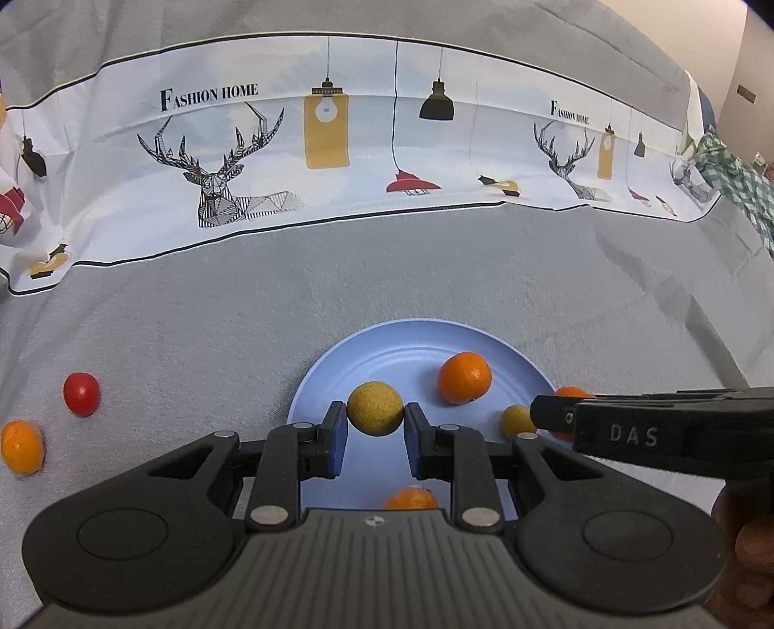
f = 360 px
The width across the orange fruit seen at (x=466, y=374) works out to 4cm.
